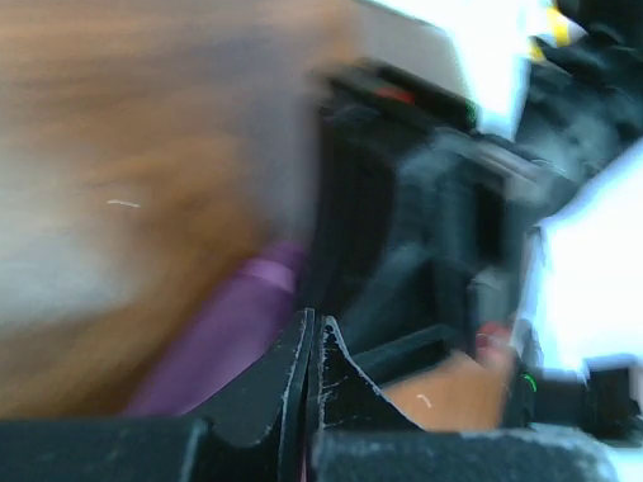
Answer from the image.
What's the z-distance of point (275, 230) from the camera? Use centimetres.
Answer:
Point (275, 230) sits about 20.7 centimetres away.
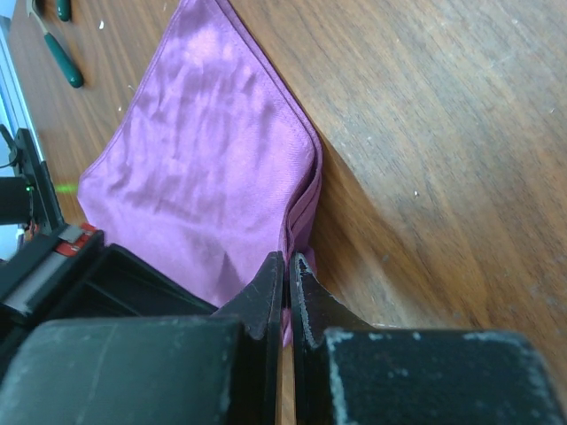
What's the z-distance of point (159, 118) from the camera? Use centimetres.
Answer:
Point (159, 118) sits about 28.1 centimetres away.
